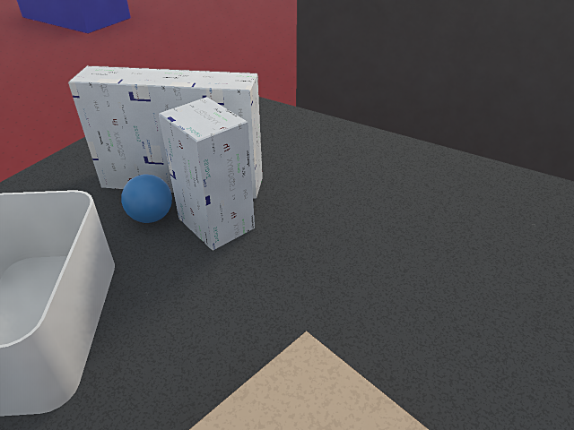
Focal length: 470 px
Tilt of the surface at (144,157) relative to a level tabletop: 90 deg
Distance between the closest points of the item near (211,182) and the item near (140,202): 0.4 cm
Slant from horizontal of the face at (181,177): 90 deg
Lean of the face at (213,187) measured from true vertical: 0 deg
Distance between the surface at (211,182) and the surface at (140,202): 7.3 cm
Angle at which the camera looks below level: 39 deg
